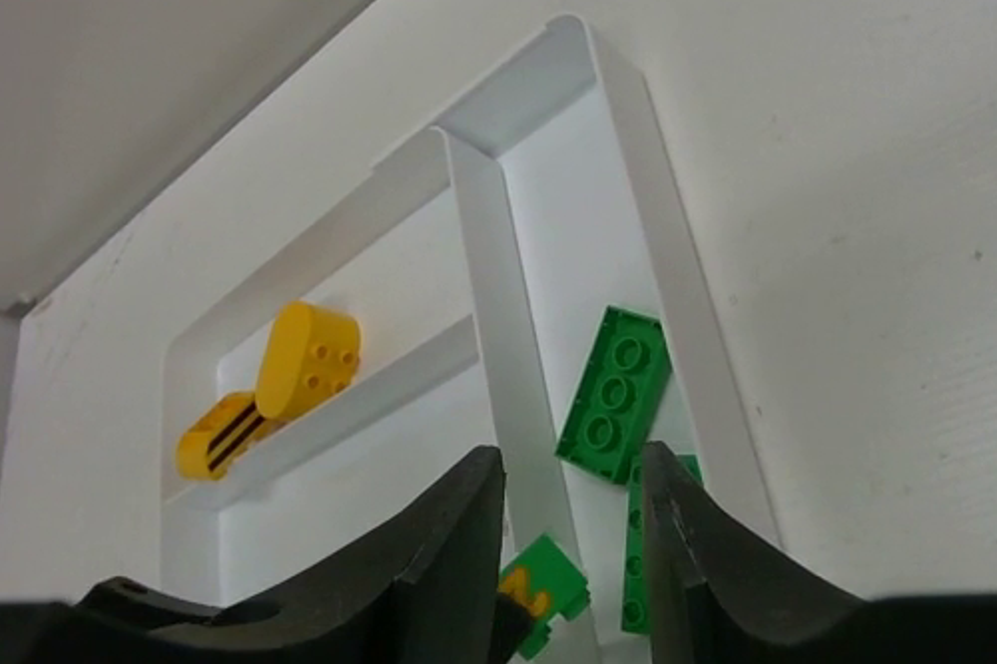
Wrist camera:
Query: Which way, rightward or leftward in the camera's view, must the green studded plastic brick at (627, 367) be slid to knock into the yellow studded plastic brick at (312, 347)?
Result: leftward
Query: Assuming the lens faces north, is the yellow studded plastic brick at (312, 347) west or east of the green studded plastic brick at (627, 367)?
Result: west
